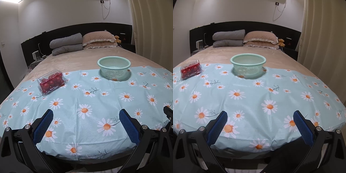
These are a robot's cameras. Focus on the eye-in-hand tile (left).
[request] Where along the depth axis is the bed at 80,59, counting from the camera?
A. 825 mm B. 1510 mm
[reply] A. 825 mm
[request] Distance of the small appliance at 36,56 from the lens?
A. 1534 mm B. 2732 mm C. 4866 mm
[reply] A. 1534 mm
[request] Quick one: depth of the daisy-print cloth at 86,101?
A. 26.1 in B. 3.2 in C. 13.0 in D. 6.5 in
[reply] C. 13.0 in
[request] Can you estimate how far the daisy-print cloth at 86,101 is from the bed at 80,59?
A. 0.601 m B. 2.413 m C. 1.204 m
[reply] A. 0.601 m
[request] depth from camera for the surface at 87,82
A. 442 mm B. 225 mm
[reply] A. 442 mm
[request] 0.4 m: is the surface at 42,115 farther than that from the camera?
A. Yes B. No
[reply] B. No
